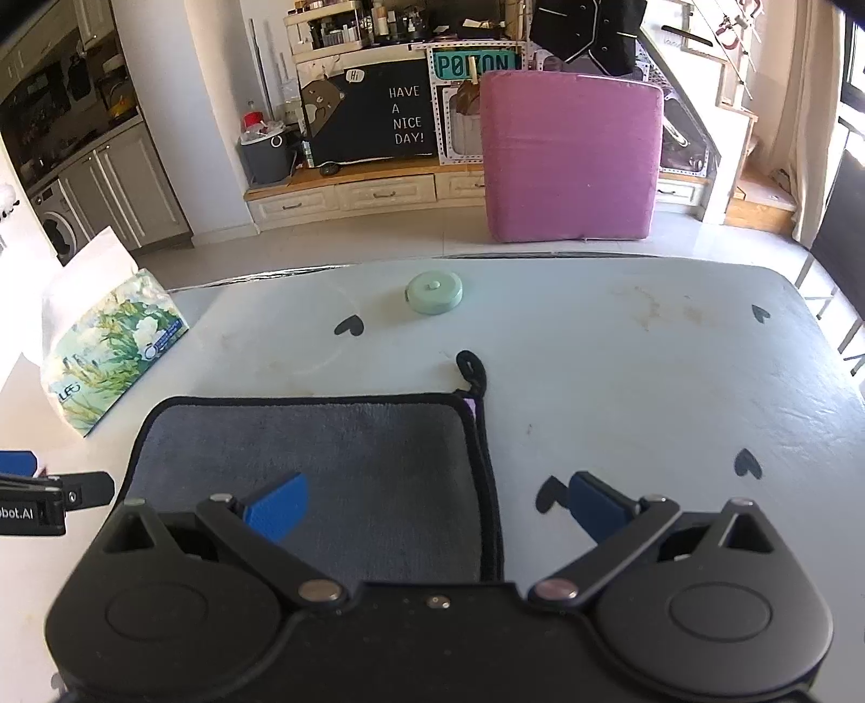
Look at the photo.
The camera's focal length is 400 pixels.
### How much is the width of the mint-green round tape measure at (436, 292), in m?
0.052 m.

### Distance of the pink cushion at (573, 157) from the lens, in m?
1.336 m.

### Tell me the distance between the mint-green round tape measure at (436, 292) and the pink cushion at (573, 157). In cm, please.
135.7 cm.

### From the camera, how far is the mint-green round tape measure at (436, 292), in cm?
34.9 cm.

